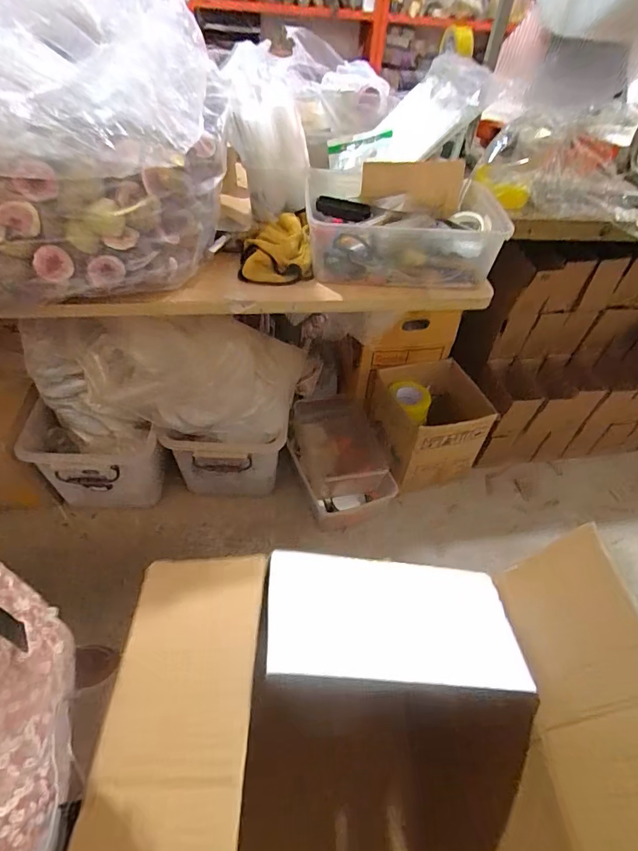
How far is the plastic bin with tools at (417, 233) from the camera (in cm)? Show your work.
Edges: (307, 223), (513, 223)
Real size ≈ 38.6 cm
Size in pixels = 513 - 307 = 206 px
Focal length ≈ 460 px
Depth = focal length × real size / size in pixels = 460 × 38.6 / 206 = 86.2 cm
